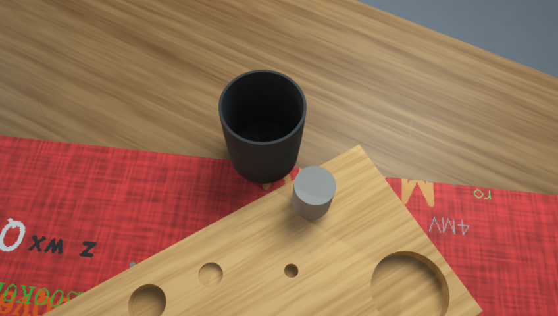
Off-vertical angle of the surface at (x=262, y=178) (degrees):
3
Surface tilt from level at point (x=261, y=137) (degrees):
0
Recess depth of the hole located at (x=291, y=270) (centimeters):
0.7
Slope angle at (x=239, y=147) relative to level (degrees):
89
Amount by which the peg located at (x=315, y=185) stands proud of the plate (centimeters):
2.7
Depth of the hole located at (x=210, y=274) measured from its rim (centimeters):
0.4
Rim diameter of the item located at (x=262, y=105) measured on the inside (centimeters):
4.8
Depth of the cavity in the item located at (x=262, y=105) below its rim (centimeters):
5.8
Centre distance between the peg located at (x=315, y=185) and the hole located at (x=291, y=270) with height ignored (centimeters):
4.6
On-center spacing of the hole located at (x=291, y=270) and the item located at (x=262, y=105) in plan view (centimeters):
8.8
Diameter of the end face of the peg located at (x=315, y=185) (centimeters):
2.5
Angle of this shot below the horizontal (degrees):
64
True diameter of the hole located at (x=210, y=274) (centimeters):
1.5
